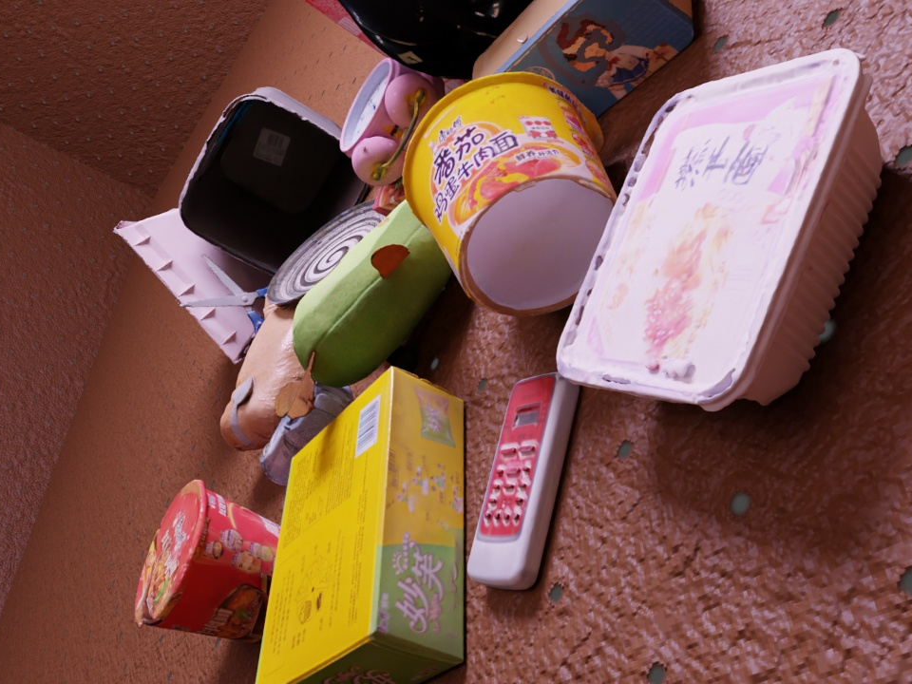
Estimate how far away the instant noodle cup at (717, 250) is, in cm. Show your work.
Edges: (826, 50), (683, 404)
True span ~ 19.0 cm
Span in the image = sqrt((826 - 683)**2 + (404 - 50)**2) = 382 px
Focal length ~ 870 px
Distance = focal length * true span / span in the image = 870 * 19.0 / 382 = 43.3 cm
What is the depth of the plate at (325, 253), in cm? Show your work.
Edges: (270, 303), (372, 202)
True span ~ 16.2 cm
Span in the image = sqrt((372 - 270)**2 + (303 - 202)**2) = 144 px
Distance = focal length * true span / span in the image = 870 * 16.2 / 144 = 97.9 cm
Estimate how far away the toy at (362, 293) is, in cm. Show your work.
Edges: (303, 367), (435, 239)
True span ~ 15.6 cm
Span in the image = sqrt((435 - 303)**2 + (367 - 239)**2) = 184 px
Distance = focal length * true span / span in the image = 870 * 15.6 / 184 = 73.8 cm
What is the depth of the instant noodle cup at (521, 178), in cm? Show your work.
Edges: (509, 72), (509, 314)
True span ~ 16.1 cm
Span in the image = 314 - 72 = 242 px
Distance = focal length * true span / span in the image = 870 * 16.1 / 242 = 57.9 cm
